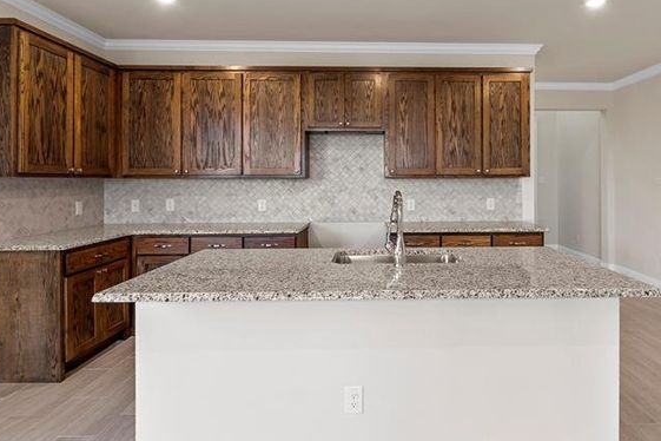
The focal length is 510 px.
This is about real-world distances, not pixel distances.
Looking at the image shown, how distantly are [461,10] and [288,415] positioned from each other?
3.01m

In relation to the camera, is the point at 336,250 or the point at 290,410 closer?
the point at 290,410

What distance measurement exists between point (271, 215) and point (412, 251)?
2216mm

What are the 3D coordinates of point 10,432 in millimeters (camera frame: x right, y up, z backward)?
(-1636, -1075, -2930)

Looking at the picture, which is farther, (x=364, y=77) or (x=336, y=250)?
(x=364, y=77)

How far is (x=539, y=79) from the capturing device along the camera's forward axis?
6179mm

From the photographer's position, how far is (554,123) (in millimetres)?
8282

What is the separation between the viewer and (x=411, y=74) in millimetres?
4476

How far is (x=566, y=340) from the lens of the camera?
7.15 ft

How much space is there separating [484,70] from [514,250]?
7.39ft

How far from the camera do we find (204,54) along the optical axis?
4.86 metres

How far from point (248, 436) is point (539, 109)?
562cm

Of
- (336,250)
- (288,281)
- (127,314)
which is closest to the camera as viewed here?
(288,281)

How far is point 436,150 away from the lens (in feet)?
14.9

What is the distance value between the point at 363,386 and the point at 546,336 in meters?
0.82

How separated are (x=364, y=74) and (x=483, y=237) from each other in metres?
1.79

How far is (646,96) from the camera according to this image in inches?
223

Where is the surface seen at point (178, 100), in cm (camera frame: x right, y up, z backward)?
(-135, 108, -464)

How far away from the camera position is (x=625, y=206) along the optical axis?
20.6ft

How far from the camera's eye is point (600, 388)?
7.15 ft

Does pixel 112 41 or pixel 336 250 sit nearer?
pixel 336 250

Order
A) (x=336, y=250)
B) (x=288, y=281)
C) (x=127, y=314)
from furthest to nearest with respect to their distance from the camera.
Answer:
(x=127, y=314)
(x=336, y=250)
(x=288, y=281)

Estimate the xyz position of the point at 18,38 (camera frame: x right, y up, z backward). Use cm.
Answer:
(-197, 117, -335)
